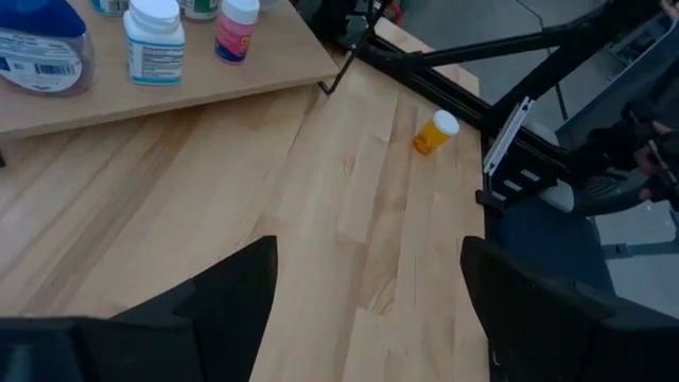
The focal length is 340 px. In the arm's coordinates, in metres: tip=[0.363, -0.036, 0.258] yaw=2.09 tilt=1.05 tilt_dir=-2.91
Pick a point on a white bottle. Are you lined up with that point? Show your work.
White bottle: at (154, 31)
Spot straight below the gripper: (220, 374)
Gap right in the picture ~ -0.134 m
Gap up in the picture ~ 0.251 m
Picture right, in the arm's axes = (cos(yaw), sin(yaw)) = (cos(2.09), sin(2.09)) = (-0.496, 0.868)
Picture up, in the arm's axes = (-sin(yaw), cos(yaw)) = (-0.868, -0.496)
Move = gap right * picture right + gap up * picture up = -0.134 * (-0.496, 0.868) + 0.251 * (-0.868, -0.496) = (-0.151, -0.241) m
Goal = tip + move = (0.363, -0.036) + (-0.151, -0.241) = (0.212, -0.277) m
Distance to move = sqrt((-0.151)**2 + (-0.241)**2) = 0.284 m
Lined up (within 0.02 m)? 0.284 >= 0.02, so no
